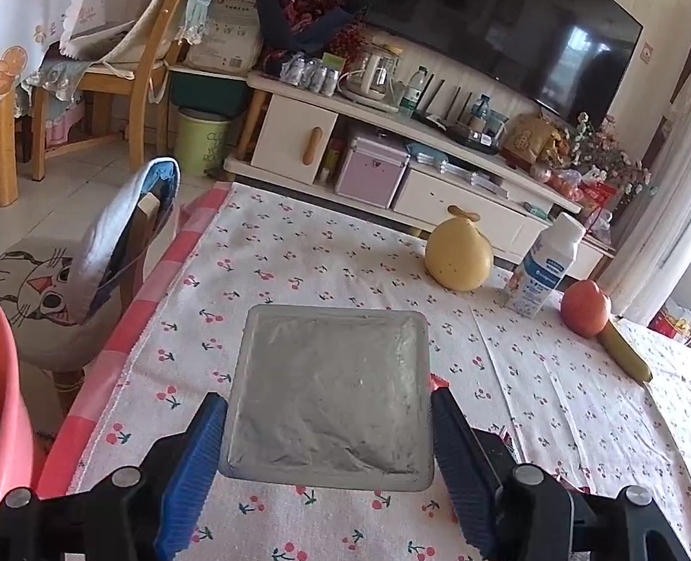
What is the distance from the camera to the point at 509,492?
0.236ft

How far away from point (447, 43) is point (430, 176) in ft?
1.937

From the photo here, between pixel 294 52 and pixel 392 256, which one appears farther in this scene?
pixel 294 52

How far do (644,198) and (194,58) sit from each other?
2.135 meters

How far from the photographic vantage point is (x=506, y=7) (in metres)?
1.264

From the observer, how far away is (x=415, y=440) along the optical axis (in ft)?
0.360

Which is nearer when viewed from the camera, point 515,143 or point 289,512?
point 289,512

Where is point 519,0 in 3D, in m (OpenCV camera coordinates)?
(0.738, -1.178, 1.240)

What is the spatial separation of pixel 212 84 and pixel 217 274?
4.075 ft

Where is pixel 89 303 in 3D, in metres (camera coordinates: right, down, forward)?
(-0.244, 0.020, 0.323)

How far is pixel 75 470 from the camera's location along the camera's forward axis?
0.154 meters

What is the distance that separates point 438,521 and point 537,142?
5.691 ft

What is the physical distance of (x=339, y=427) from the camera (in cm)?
11.1

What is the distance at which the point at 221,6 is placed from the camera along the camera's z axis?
119.2cm

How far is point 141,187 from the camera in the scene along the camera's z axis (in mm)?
368

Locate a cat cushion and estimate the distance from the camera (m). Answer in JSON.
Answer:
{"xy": [36, 296], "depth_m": 0.440}

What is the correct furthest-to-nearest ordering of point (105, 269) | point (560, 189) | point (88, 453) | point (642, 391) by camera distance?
point (560, 189)
point (642, 391)
point (105, 269)
point (88, 453)

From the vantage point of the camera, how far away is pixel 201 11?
1026 mm

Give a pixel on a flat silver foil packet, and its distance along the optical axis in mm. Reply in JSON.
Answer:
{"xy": [328, 385], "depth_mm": 121}
